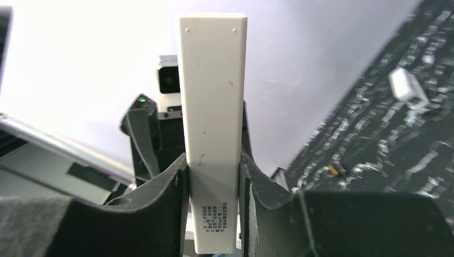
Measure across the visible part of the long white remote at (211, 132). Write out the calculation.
True size ≈ 2.8 cm
Opposite edges: (184, 131), (241, 134)
Size in the image = √((241 − 184)² + (134 − 131)²) = 57 px
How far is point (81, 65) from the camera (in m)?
0.704
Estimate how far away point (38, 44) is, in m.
0.682
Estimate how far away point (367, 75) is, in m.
0.650
